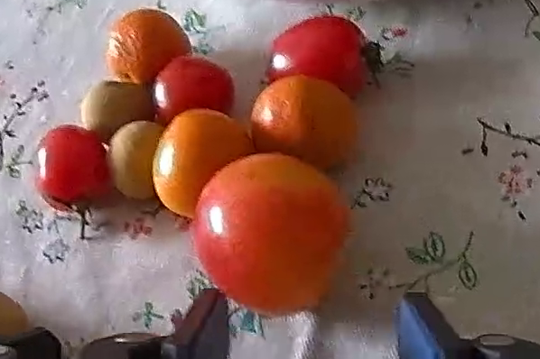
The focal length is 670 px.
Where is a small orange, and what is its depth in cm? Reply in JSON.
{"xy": [302, 116], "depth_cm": 19.9}
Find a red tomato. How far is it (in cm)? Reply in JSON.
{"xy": [192, 80], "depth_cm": 22.8}
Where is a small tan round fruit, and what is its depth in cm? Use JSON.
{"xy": [132, 145], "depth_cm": 21.8}
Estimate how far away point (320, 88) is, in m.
0.20
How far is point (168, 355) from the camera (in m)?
0.10
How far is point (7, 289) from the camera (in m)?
0.22
